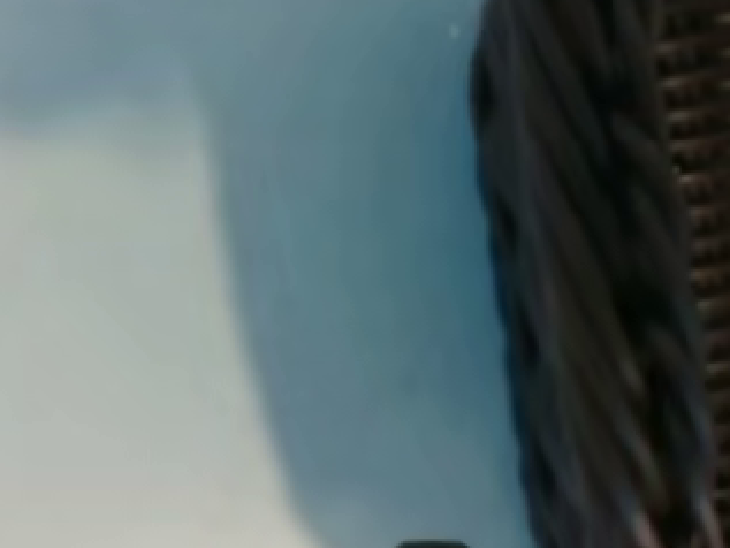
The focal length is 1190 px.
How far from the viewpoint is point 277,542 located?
0.679ft

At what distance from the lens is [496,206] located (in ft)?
0.660

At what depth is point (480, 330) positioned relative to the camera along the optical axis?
211 mm

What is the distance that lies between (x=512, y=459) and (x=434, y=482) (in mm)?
15

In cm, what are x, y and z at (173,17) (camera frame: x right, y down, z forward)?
(-3.0, -4.0, 18.3)

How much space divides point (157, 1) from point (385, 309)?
64 millimetres

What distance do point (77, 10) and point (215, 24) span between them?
21 mm

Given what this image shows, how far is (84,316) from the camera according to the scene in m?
0.189

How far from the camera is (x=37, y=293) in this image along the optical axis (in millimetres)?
186

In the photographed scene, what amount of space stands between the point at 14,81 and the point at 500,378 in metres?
0.098

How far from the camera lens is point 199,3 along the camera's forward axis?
0.603 ft

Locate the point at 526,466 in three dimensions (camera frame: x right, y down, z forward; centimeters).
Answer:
(2.9, 3.4, 21.6)

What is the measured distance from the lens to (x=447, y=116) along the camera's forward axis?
0.659 ft

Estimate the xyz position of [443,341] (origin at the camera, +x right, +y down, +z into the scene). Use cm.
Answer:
(1.4, 1.2, 20.9)

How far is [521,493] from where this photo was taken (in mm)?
220

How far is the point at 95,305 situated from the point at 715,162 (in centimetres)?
11.6

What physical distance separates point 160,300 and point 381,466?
50 mm

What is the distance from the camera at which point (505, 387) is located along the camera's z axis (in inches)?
8.46
